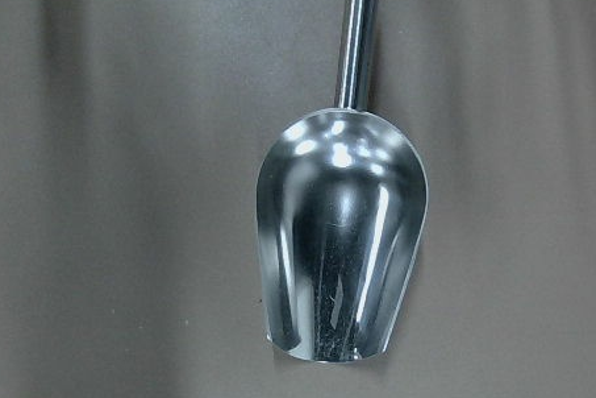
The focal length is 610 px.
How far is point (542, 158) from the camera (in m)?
0.392
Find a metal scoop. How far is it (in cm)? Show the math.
Pixel: (342, 193)
Edges: (342, 44), (342, 361)
Size in the image = 361 - 44 = 317 px
Physical size ~ 18.1 cm
Depth = focal length * physical size / size in the image = 610 * 18.1 / 317 = 34.8 cm
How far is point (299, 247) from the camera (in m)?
0.344
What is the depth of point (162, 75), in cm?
36.9
